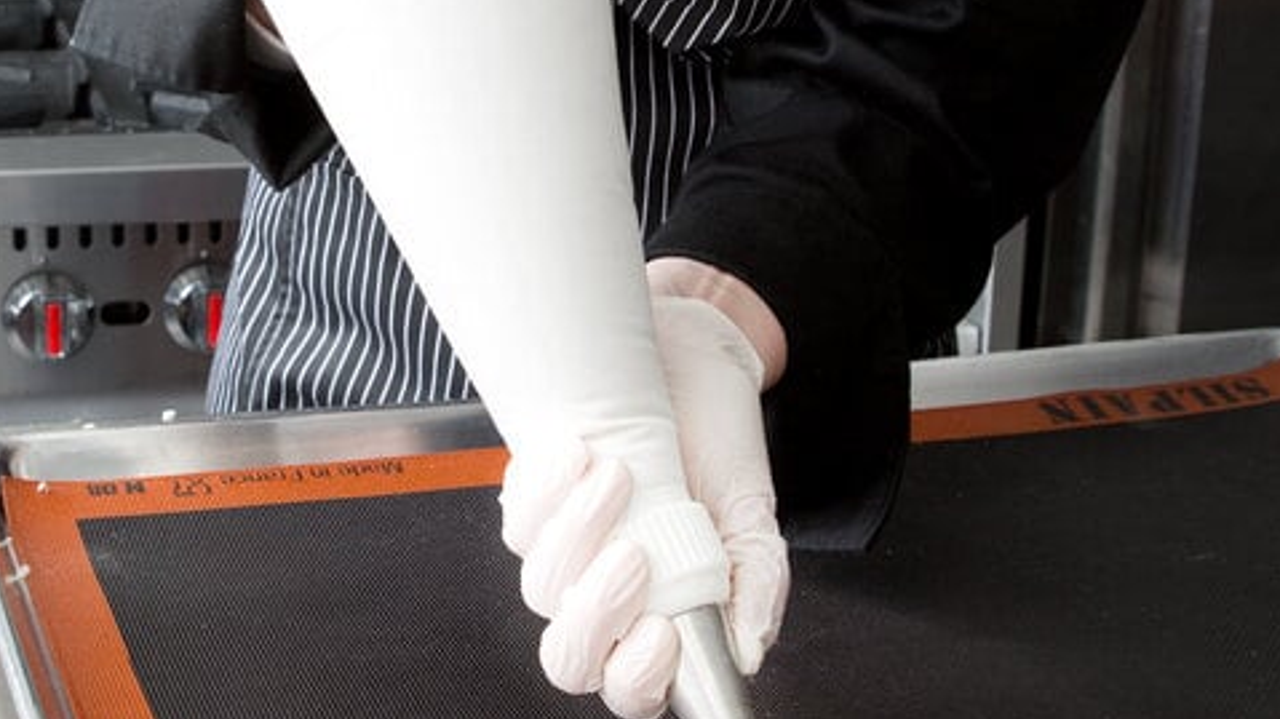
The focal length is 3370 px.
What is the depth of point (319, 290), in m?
1.675
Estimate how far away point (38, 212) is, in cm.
211.6
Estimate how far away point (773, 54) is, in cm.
159.9
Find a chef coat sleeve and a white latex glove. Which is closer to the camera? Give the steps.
Chef coat sleeve: pixel (971, 22), depth ≈ 154.6 cm
White latex glove: pixel (610, 565), depth ≈ 108.2 cm
Comparison: 108.2 < 154.6
Closer to the camera: white latex glove
